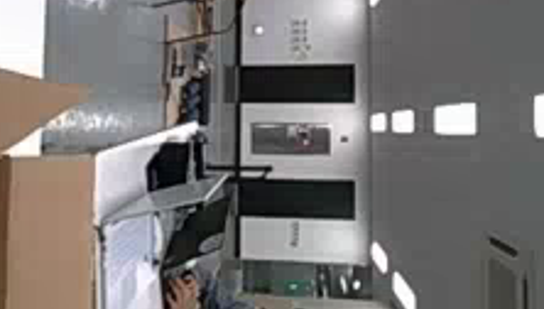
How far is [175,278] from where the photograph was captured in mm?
1720

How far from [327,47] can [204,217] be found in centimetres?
802.5

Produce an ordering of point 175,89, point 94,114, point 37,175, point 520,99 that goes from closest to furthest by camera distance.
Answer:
point 37,175
point 94,114
point 520,99
point 175,89

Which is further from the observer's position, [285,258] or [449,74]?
[285,258]

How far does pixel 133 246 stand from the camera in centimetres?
133.0

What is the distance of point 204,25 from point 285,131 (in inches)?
170.06

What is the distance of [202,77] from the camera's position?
5678 mm

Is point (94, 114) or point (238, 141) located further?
point (238, 141)

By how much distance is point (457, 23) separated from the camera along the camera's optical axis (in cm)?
520.7

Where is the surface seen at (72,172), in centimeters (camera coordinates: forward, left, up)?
(37.8, 14.7, -1.4)

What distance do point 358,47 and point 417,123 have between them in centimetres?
299.9

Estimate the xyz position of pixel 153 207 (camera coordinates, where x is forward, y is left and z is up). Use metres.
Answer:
(1.155, 0.262, -0.115)

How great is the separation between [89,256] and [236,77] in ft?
29.960

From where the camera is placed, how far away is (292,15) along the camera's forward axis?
9354 millimetres

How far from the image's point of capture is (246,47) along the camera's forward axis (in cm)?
947.5

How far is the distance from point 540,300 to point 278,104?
6299 mm

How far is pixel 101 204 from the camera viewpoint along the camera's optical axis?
1135mm

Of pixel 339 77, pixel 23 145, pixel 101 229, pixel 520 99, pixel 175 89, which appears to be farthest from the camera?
pixel 339 77

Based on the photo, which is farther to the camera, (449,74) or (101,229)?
(449,74)

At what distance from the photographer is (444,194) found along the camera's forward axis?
5.748 m

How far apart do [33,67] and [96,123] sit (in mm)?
2598

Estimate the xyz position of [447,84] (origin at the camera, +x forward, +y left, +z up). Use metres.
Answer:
(5.586, -1.755, 0.722)

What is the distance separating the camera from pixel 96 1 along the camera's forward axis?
2.995 m
